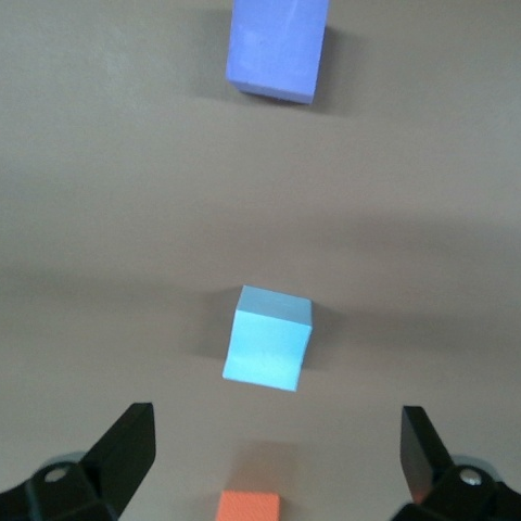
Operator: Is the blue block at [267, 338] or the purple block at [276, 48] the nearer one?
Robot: The purple block
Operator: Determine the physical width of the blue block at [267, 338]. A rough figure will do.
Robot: Approx. 0.06 m
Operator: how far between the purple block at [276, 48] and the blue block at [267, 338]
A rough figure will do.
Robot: Approx. 0.21 m
